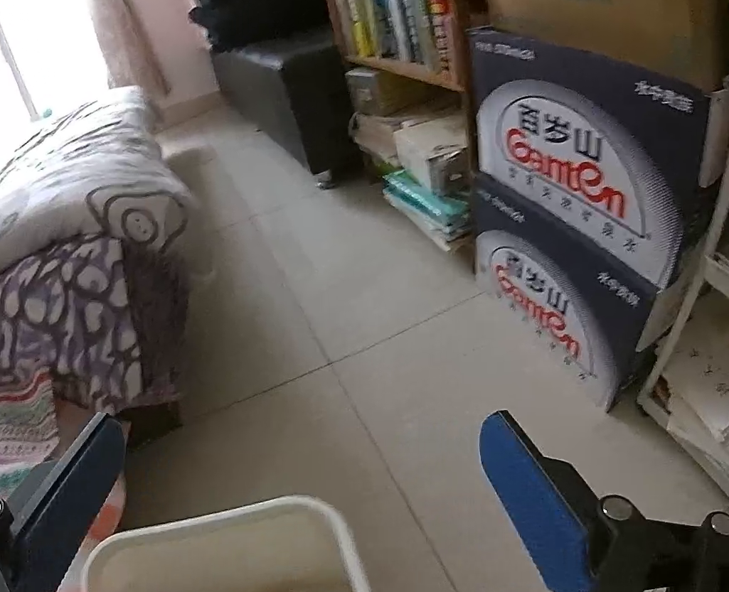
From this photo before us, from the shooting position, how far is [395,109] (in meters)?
0.96

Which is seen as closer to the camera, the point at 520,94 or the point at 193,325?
the point at 520,94

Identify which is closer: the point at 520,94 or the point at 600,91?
the point at 600,91

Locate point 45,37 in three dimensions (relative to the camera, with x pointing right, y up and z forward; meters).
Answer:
(-1.688, 1.452, 1.610)

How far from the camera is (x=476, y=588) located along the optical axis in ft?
1.45

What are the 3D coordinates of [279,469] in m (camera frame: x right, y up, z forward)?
(-0.121, -0.258, 0.607)

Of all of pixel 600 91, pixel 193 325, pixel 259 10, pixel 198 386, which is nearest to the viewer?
pixel 600 91

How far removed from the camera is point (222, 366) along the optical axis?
2.554 feet

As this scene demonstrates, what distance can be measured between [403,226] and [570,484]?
973mm

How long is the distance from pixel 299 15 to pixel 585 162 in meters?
1.37

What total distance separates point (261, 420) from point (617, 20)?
73.9 cm

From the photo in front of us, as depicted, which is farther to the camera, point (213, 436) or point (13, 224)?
point (213, 436)

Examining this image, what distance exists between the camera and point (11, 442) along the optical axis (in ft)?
1.19

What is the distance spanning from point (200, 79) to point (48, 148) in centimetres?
151.5

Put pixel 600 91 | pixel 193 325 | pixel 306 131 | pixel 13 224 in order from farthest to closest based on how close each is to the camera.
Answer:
1. pixel 306 131
2. pixel 193 325
3. pixel 13 224
4. pixel 600 91

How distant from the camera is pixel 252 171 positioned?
1.42 metres

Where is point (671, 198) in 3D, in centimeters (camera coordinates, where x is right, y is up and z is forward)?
(32.9, 10.1, 37.4)

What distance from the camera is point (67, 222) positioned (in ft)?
1.58

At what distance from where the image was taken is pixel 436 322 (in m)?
0.79

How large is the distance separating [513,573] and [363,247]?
73.2 centimetres

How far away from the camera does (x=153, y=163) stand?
2.218 ft

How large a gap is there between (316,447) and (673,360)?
21.41 inches

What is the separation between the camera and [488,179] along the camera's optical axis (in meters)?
0.67
